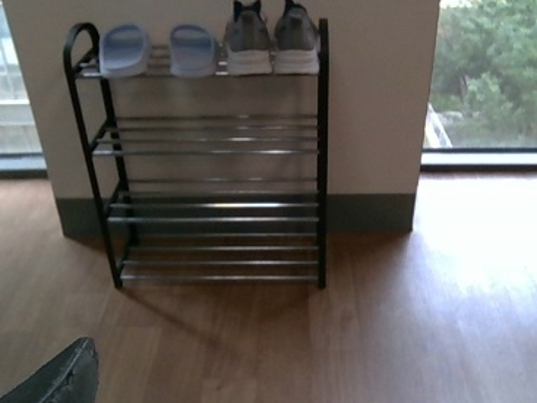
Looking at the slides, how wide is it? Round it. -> about 10 centimetres
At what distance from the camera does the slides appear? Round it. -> about 119 centimetres
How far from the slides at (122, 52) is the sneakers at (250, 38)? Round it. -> about 27 centimetres
